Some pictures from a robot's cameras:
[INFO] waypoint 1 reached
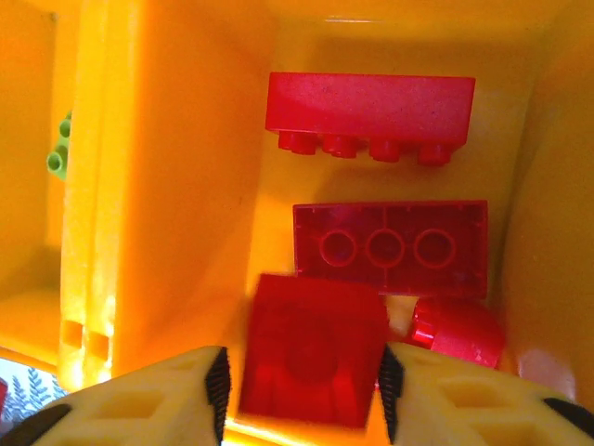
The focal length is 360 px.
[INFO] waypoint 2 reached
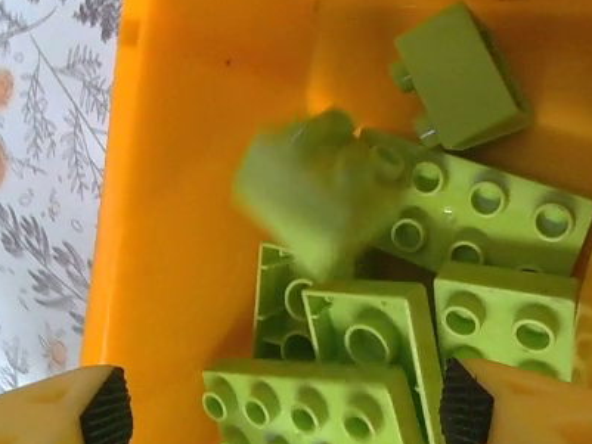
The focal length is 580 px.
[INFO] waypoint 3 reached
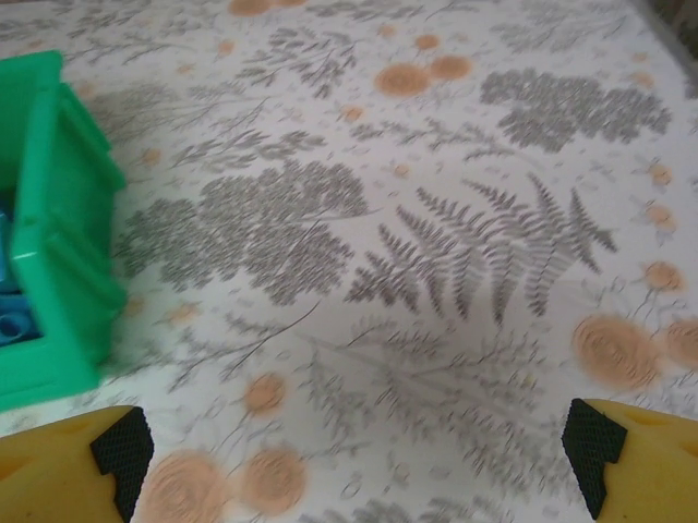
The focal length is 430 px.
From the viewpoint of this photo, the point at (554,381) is 20.5 cm away.
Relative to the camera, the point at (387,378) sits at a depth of 21.0 cm.
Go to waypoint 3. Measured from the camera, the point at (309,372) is 21.3 cm away.
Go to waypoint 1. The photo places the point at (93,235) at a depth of 8.9 cm.
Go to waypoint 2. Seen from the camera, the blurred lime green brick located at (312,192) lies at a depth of 14.5 cm.
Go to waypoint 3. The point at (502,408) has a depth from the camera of 20.0 cm.
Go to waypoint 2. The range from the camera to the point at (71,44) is 25.5 cm.
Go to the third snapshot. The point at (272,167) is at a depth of 28.7 cm.
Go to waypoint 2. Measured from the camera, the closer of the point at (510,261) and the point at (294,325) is the point at (510,261).
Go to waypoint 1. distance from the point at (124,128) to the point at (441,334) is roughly 10.5 cm
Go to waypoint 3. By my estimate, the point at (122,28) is 38.5 cm from the camera.
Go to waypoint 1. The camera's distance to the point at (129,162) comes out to 8.5 cm.
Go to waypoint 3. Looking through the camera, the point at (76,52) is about 36.8 cm away.
